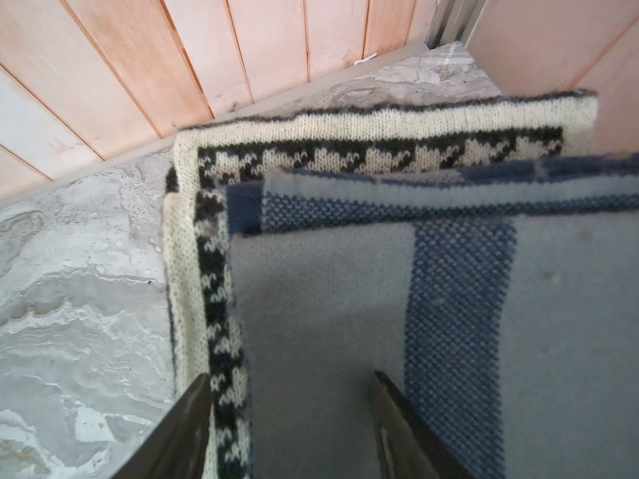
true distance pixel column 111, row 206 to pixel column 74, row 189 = 5.3 centimeters
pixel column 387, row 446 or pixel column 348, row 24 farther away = Pixel column 348, row 24
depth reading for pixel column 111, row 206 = 24.6 centimeters
